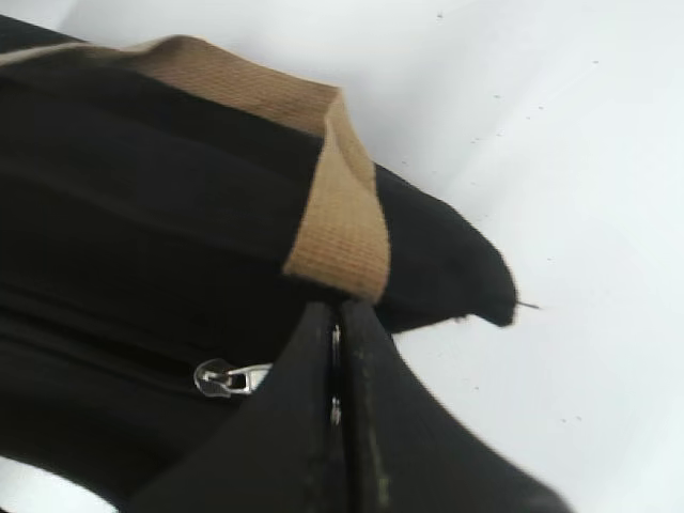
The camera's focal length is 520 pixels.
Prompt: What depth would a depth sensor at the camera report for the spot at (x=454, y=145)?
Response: 315 mm.

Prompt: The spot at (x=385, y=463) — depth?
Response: 63 mm.

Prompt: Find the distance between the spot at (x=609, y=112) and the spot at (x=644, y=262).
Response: Estimated: 99 mm.

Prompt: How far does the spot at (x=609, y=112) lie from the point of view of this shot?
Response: Somewhere near 322 mm.

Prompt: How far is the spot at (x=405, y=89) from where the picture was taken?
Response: Close to 307 mm.

